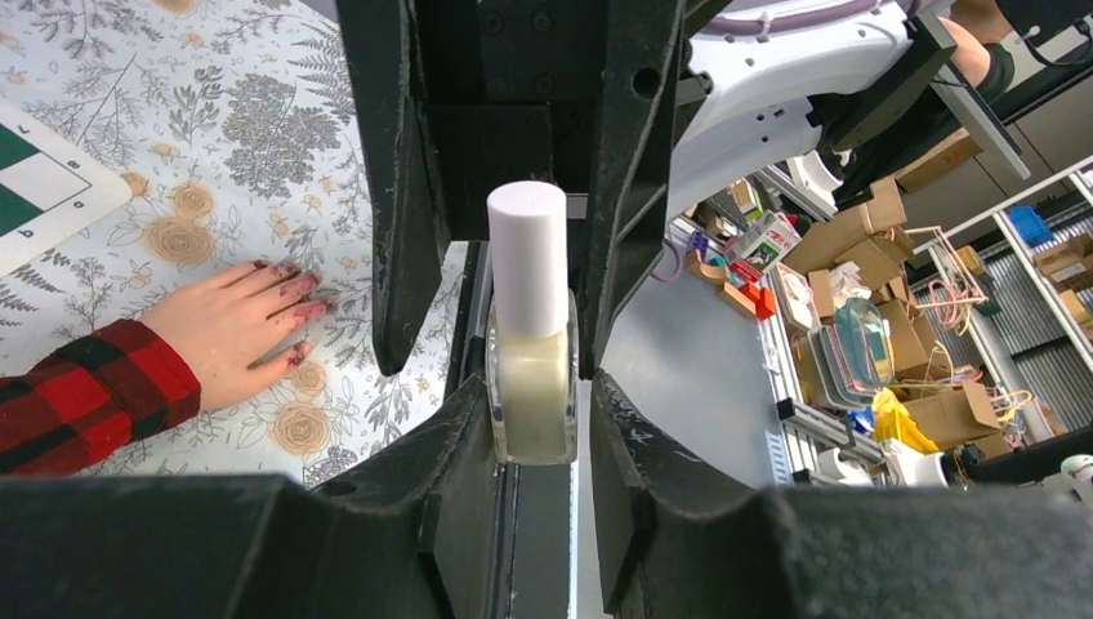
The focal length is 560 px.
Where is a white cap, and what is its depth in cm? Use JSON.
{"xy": [525, 205], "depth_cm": 10.7}
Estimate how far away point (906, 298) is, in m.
3.405
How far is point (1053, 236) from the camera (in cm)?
347.8
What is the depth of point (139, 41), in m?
0.482
